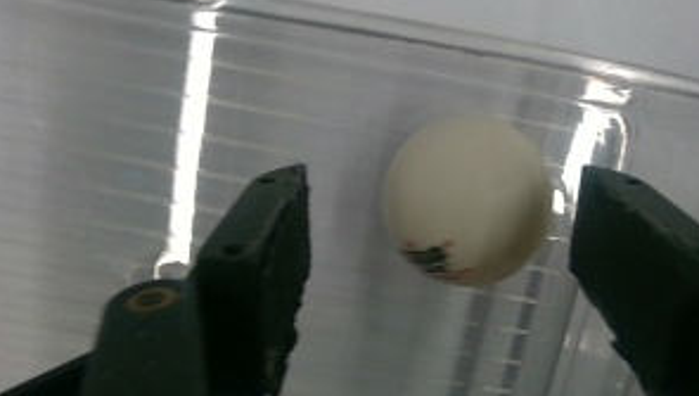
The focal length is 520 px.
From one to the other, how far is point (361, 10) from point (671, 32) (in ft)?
0.285

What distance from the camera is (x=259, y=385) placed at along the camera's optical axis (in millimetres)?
76

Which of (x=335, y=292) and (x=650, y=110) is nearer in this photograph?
(x=650, y=110)

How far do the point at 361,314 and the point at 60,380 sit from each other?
108 millimetres

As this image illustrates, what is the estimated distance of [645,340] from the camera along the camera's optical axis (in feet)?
0.249

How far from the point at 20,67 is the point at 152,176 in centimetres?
4.8

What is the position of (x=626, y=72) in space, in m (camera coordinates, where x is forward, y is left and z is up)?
(0.137, -0.078, 0.035)

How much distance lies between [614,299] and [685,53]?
0.297ft

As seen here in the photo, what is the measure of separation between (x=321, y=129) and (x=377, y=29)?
0.033 metres

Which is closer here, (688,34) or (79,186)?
(688,34)

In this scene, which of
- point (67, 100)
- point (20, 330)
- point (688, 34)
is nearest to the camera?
point (688, 34)

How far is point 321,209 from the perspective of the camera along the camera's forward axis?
0.158 metres

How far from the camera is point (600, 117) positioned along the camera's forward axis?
0.462 ft

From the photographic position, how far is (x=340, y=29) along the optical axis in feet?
0.470

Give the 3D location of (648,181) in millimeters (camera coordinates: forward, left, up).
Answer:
(145, -89, 5)

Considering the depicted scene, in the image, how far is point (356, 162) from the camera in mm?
152

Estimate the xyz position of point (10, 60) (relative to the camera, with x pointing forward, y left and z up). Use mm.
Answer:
(156, 98, 40)

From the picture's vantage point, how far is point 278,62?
14.7 cm

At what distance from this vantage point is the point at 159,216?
164 millimetres

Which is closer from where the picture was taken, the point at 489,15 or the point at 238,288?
the point at 238,288

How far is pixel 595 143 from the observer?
143 mm

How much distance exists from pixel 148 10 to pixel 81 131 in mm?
42

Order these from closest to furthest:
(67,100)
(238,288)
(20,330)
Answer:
(238,288) < (67,100) < (20,330)
